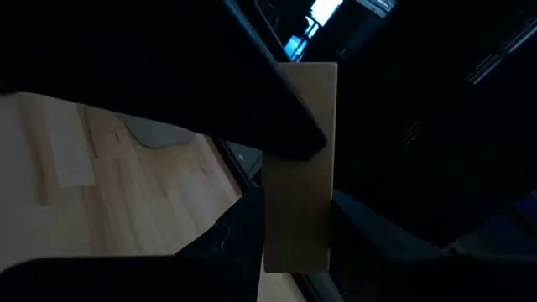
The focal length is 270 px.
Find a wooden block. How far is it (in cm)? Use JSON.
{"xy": [299, 168], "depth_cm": 9.2}
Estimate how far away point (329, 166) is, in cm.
9.1
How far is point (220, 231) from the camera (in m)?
0.069
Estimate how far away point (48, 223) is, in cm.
30.3
